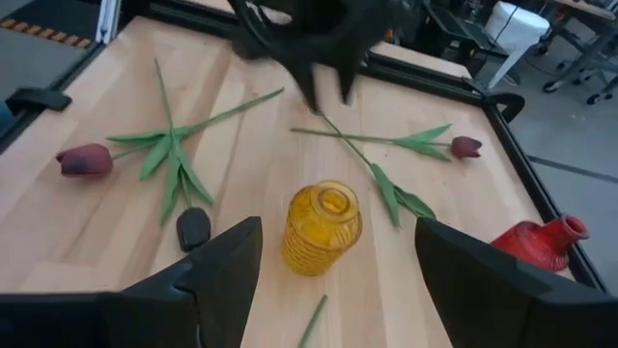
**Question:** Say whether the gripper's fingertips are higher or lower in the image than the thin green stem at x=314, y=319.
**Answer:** Higher

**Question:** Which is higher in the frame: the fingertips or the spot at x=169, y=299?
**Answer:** The fingertips

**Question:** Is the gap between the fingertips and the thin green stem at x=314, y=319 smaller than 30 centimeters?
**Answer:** Yes

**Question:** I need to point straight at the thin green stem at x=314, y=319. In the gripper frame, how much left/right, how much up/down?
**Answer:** Left: 0.8 centimeters; down: 18.2 centimeters

